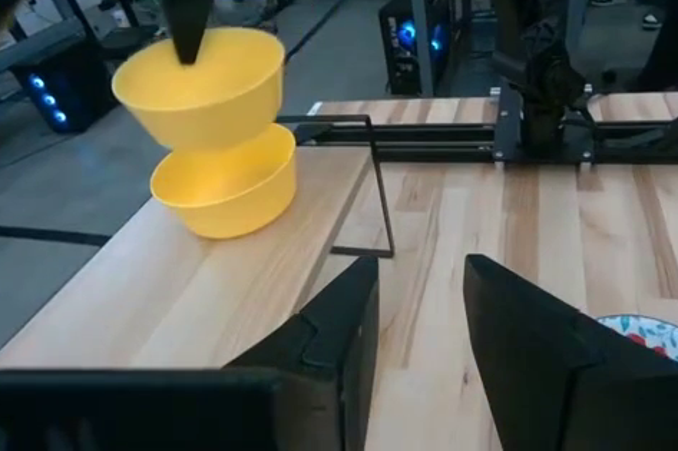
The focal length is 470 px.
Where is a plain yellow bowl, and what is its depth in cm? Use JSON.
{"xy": [228, 80], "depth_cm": 37.8}
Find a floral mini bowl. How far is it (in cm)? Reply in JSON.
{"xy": [655, 334], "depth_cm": 35.0}
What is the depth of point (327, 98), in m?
2.854
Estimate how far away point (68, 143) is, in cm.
293.5
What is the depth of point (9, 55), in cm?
289.0
